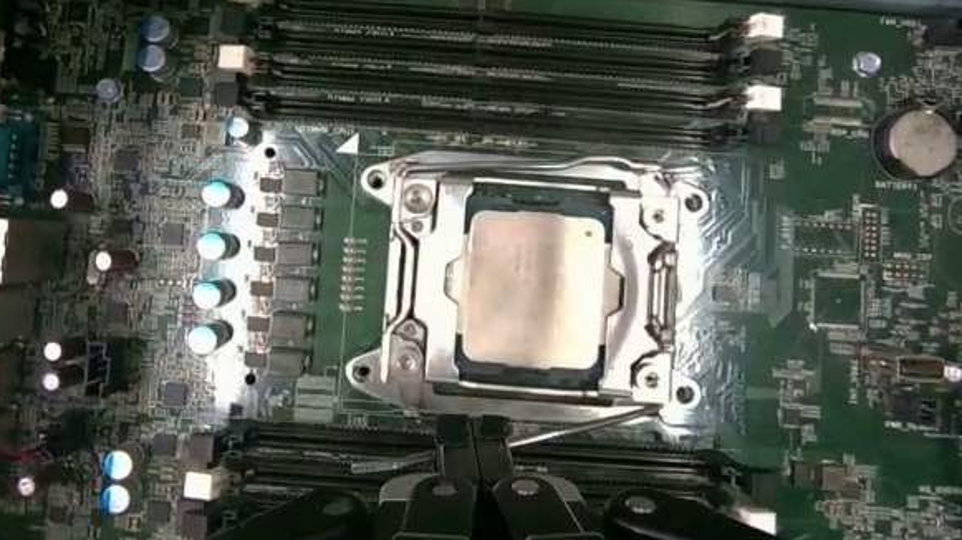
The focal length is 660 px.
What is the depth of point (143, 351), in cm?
18.9
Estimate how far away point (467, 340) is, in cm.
18.4
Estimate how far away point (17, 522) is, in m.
0.185
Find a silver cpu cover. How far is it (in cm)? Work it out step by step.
Location: (529, 308)
Endpoints: (390, 275), (675, 297)
Span in pixels = sqrt((675 - 390)^2 + (297 - 275)^2) = 286 px
True span ≈ 8.2 cm
Distance = focal length * true span / span in pixels = 660 * 8.2 / 286 = 18.9 cm
